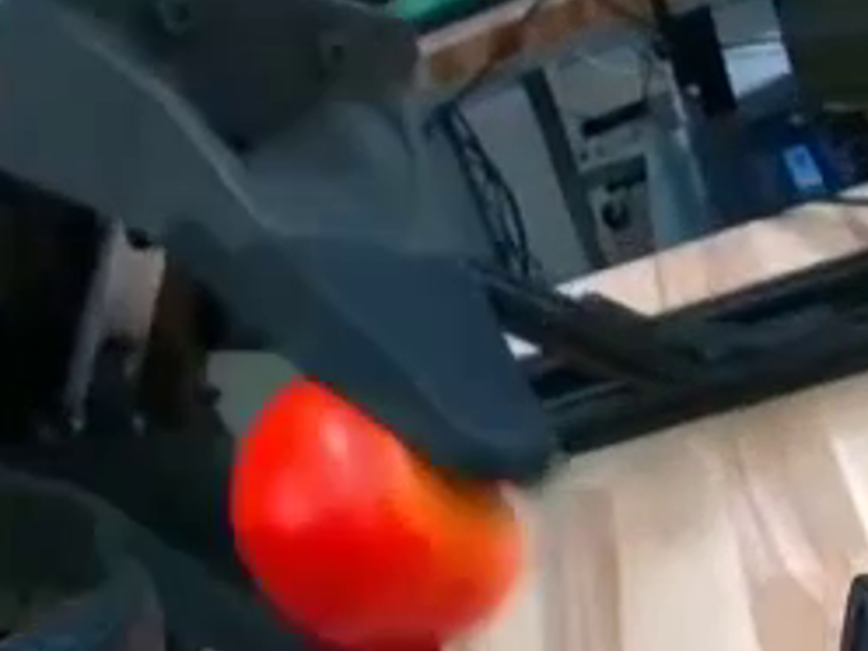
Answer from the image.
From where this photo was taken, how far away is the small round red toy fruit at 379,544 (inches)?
4.5 inches
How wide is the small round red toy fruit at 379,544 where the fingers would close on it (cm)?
3.0 centimetres
